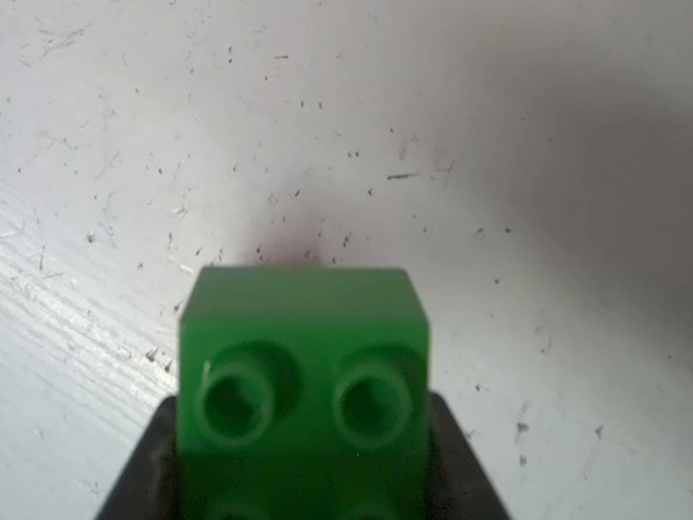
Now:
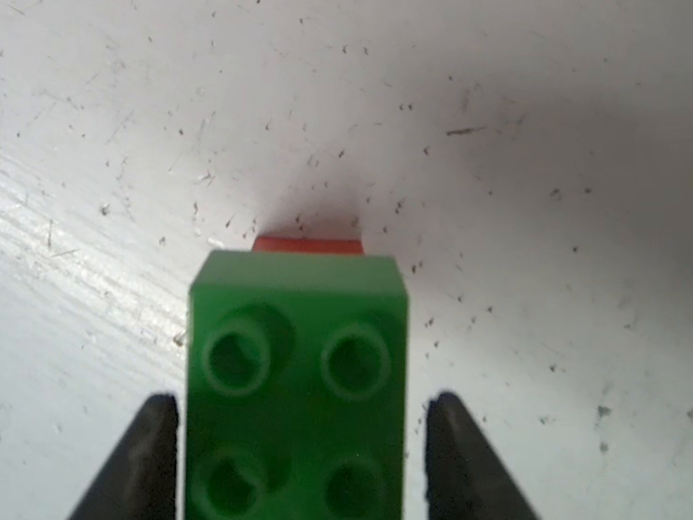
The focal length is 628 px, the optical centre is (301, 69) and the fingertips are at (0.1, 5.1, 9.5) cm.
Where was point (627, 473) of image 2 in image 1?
[543, 485]
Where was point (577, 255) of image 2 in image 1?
[498, 287]
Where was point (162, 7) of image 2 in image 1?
[148, 64]
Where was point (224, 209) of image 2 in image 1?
[195, 239]
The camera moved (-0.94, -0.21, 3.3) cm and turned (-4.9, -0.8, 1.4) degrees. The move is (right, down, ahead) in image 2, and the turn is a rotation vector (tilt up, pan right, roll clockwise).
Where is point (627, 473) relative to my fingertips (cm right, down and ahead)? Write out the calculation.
In image 1: (543, 485)
Lens distortion: small
Corrected for the turn = (543, 485) rotated by (4.9, 0.8, -1.4) degrees = (550, 408)
Disparity in x = 550 − 627 = -77 px
Pixels from centre = 550 − 301 = 249 px
Depth = (focal length × move right − pixels from centre × move ahead) ÷ disparity = (628 × (-0.94) − 249 × 3.3) ÷ (-77) = (-590.32 − 821.7) ÷ (-77) = -1412.02 ÷ (-77) = 18.3 cm
Right of the camera ≈ 9.5 cm
Down from the camera ≈ 11.0 cm
From the fingertips = (right, down, depth) − fingertips = (9.5, 11.0, 18.3) − (0.1, 5.1, 9.5) = (9.4, 5.9, 8.8) cm
Between the fingers? no
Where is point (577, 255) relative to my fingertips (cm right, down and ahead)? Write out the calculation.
In image 1: (498, 287)
Lens distortion: small
Corrected for the turn = (498, 287) rotated by (4.9, 0.8, -1.4) degrees = (507, 224)
Disparity in x = 507 − 577 = -70 px
Pixels from centre = 507 − 301 = 206 px
Depth = (focal length × move right − pixels from centre × move ahead) ÷ disparity = (628 × (-0.94) − 206 × 3.3) ÷ (-70) = (-590.32 − 679.8) ÷ (-70) = -1270.12 ÷ (-70) = 18.1 cm
Right of the camera ≈ 7.9 cm
Down from the camera ≈ 5.0 cm
From the fingertips = (right, down, depth) − fingertips = (7.9, 5.0, 18.1) − (0.1, 5.1, 9.5) = (7.8, -0.1, 8.6) cm
Between the fingers? no
